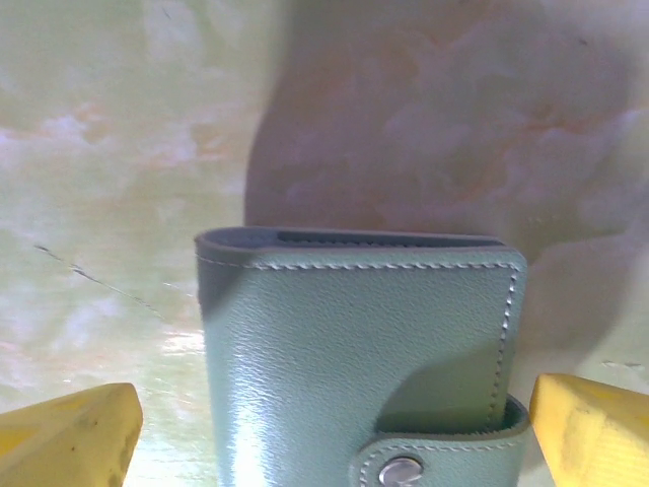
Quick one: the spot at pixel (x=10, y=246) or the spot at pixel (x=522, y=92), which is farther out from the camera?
the spot at pixel (x=10, y=246)
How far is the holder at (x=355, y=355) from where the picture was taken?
about 3.0 inches
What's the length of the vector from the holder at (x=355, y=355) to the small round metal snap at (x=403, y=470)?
about 1.1 inches
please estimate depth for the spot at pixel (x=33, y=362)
about 4.8 inches
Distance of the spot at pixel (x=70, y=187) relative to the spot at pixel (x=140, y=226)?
about 0.8 inches
